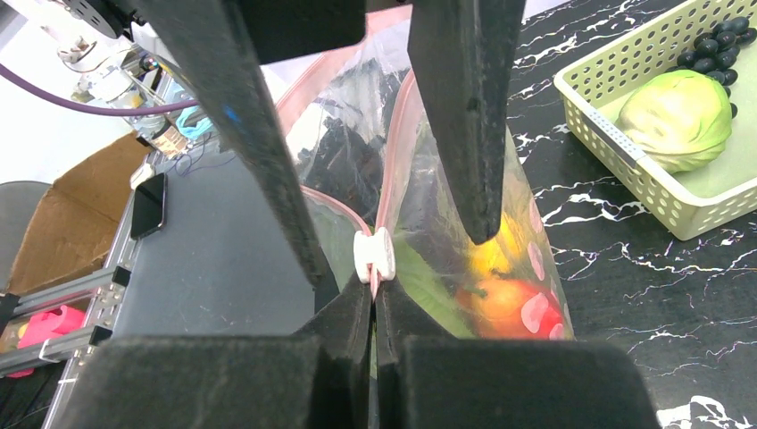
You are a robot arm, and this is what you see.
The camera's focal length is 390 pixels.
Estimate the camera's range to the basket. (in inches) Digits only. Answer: 11.9
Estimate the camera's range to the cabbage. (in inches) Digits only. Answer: 13.1
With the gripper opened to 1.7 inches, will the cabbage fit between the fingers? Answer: no
